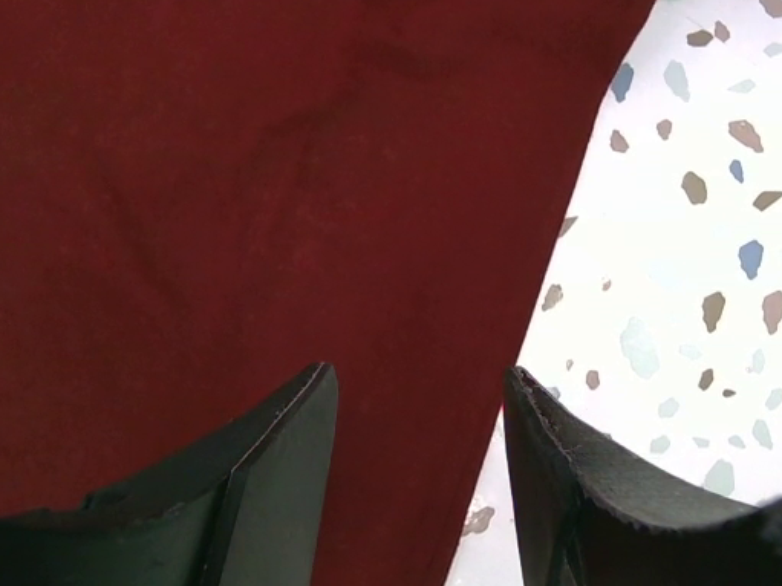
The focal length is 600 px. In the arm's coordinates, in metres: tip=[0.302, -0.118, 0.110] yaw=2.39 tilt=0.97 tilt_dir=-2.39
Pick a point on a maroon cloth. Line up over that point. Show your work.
Maroon cloth: pixel (268, 139)
Where the gripper would land: (403, 368)
Error right in the picture ≈ -0.058 m
Error up in the picture ≈ 0.095 m
Picture right, in the arm's axes = (cos(yaw), sin(yaw)) = (cos(2.39), sin(2.39)) = (-0.731, 0.683)
Picture up, in the arm's axes = (-sin(yaw), cos(yaw)) = (-0.683, -0.731)
Move = error right × picture right + error up × picture up = -0.058 × (-0.731, 0.683) + 0.095 × (-0.683, -0.731) = (-0.022, -0.109) m
Target = tip + move = (0.302, -0.118) + (-0.022, -0.109) = (0.280, -0.227) m
Length of the move = √((-0.022)² + (-0.109)²) = 0.111 m
Lined up already (within 0.02 m)? 0.111 ≥ 0.02, so no
